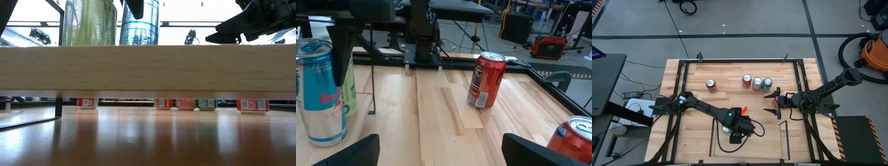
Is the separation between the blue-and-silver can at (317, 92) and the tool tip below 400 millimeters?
yes

